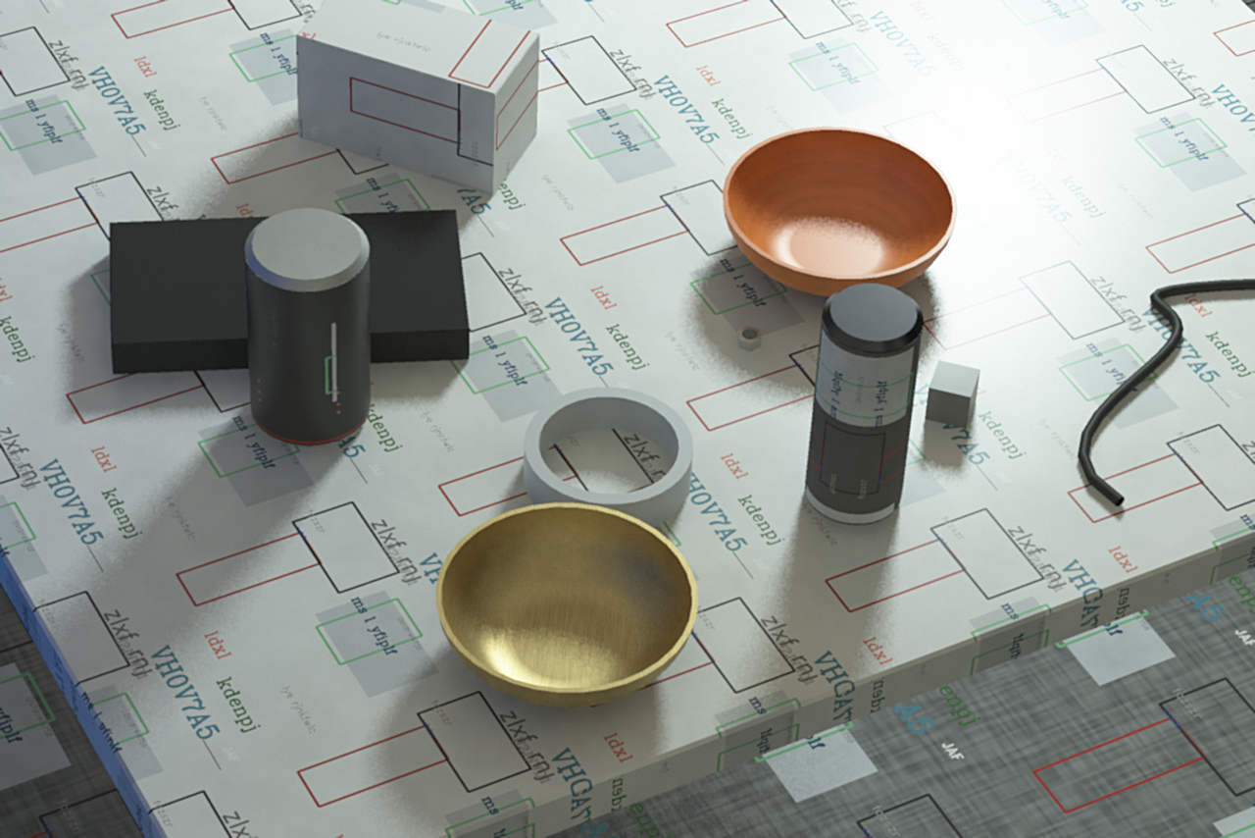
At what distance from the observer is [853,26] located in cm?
238.1

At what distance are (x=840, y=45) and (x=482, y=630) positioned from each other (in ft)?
1.819

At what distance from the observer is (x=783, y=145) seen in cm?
224.0

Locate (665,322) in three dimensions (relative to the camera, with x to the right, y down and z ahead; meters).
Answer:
(0.022, -0.055, 2.173)

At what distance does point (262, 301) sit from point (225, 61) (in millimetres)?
351

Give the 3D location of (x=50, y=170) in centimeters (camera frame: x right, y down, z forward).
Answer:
(-34.0, -14.6, 224.8)

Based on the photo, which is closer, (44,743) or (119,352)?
(119,352)

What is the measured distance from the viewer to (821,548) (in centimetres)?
204.7

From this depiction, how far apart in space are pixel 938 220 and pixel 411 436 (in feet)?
1.131

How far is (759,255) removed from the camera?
216.1 centimetres

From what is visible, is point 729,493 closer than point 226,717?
No

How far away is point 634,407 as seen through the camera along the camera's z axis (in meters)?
2.093

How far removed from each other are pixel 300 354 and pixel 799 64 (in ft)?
1.513

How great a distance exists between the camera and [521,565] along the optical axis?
2008 mm

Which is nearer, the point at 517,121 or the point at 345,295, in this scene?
the point at 345,295

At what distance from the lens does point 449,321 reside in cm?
213.1

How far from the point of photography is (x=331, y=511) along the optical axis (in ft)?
6.730

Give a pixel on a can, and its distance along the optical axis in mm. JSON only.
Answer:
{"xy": [863, 403], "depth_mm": 1994}
